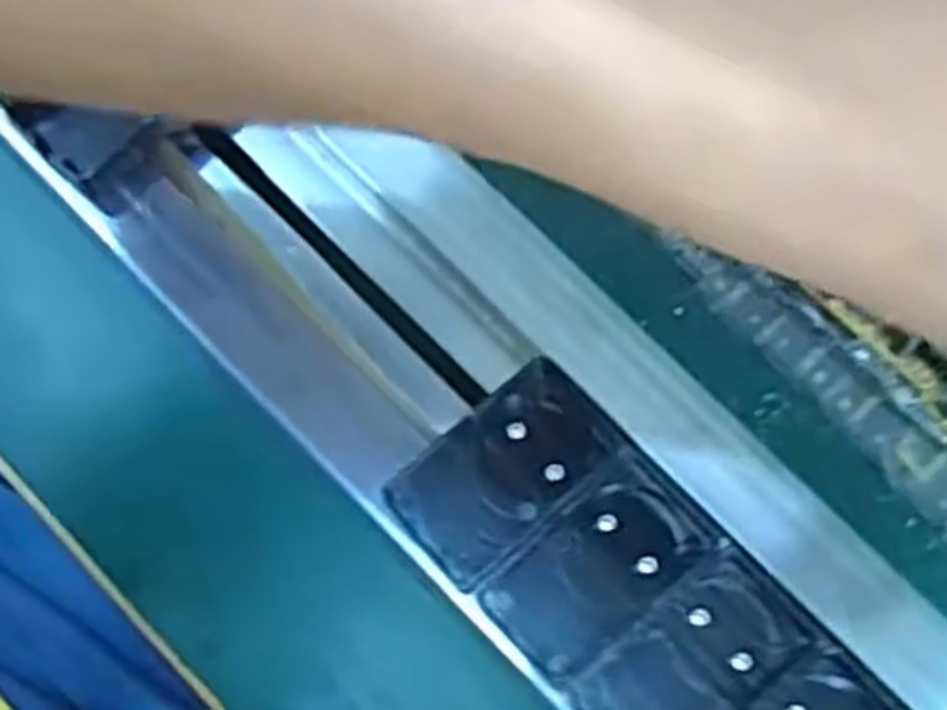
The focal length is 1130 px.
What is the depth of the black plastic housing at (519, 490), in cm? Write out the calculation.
Edge pixels: (421, 548), (585, 395)
Physical size ≈ 7.3 cm
Size in pixels = sqrt((585 - 421)^2 + (548 - 395)^2) = 224 px
Distance from the camera = focal length * physical size / size in pixels = 1130 * 7.3 / 224 = 36.8 cm
